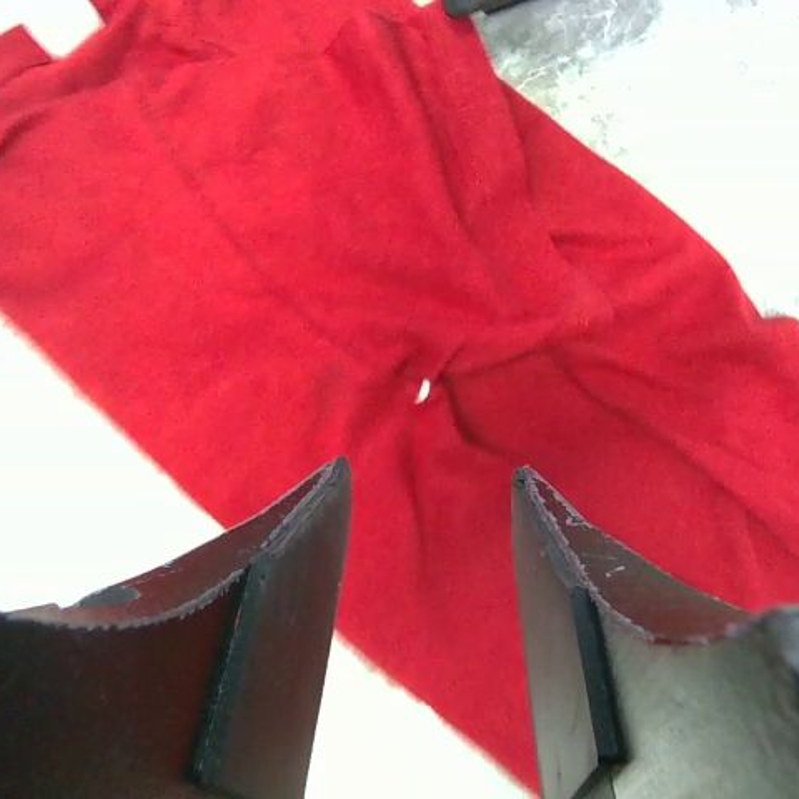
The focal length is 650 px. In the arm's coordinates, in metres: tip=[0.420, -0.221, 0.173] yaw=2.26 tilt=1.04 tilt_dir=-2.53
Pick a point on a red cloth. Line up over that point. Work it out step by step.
Red cloth: pixel (255, 215)
Going straight down, the gripper lands at: (402, 493)
Gap right in the picture ≈ -0.070 m
Gap up in the picture ≈ 0.125 m
Picture right, in the arm's axes = (cos(yaw), sin(yaw)) = (cos(2.26), sin(2.26)) = (-0.636, 0.772)
Picture up, in the arm's axes = (-sin(yaw), cos(yaw)) = (-0.772, -0.636)
Move = gap right * picture right + gap up * picture up = -0.070 * (-0.636, 0.772) + 0.125 * (-0.772, -0.636) = (-0.052, -0.134) m
Goal = tip + move = (0.420, -0.221) + (-0.052, -0.134) = (0.368, -0.355) m
Distance to move = sqrt((-0.052)^2 + (-0.134)^2) = 0.144 m
Already lined up (within 0.02 m)? 0.144 >= 0.02, so no
